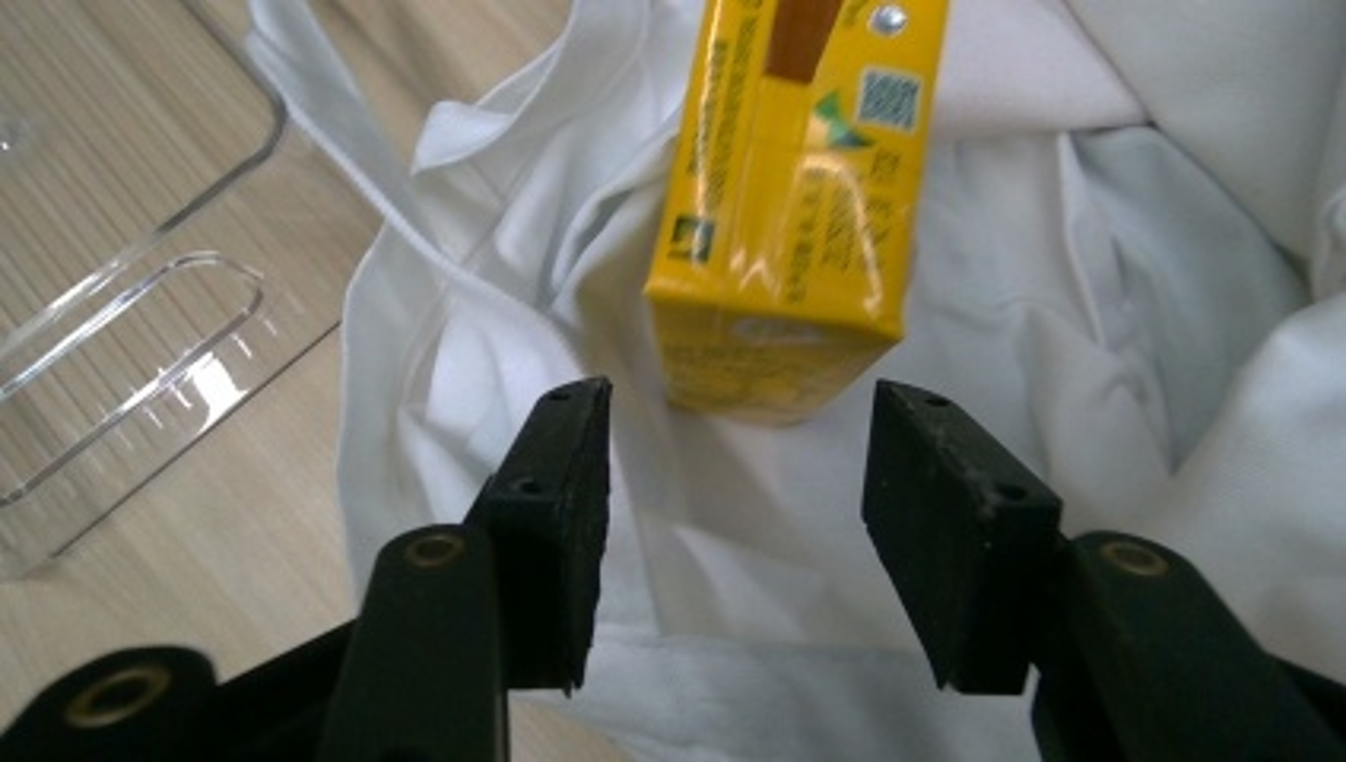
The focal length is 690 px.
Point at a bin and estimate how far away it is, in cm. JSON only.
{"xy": [128, 300], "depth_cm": 22.0}
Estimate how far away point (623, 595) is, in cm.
12.5
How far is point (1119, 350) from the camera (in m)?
0.20
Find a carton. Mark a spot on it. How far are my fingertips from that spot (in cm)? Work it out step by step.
Where the fingertips would meet: pixel (726, 421), depth ~ 11.2 cm
Carton: pixel (801, 176), depth ~ 10.7 cm
Ahead = object depth - fingertip depth = 10.7 - 11.2 = -0.5 cm
Right of the fingertips ~ 1.1 cm
Down from the fingertips ~ -3.8 cm
Straight-line distance = sqrt(ahead**2 + right**2 + down**2) = sqrt((-0.5)**2 + 1.1**2 + (-3.8)**2) = 4.0 cm
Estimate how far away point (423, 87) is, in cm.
23.3
